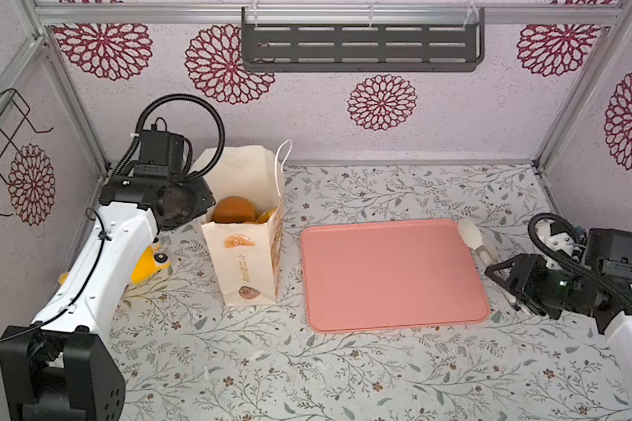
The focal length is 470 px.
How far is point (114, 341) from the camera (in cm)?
93.0
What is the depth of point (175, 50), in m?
1.035
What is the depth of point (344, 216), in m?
1.136
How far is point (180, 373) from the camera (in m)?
0.891
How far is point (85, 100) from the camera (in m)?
1.120
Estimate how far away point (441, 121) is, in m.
1.202
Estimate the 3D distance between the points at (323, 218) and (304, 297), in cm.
22.9
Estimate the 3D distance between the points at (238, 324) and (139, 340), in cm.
19.9
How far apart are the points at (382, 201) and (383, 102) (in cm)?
24.7
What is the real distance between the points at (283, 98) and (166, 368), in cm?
65.9
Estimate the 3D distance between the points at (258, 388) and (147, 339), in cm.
24.9
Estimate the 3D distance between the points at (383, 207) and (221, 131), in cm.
55.4
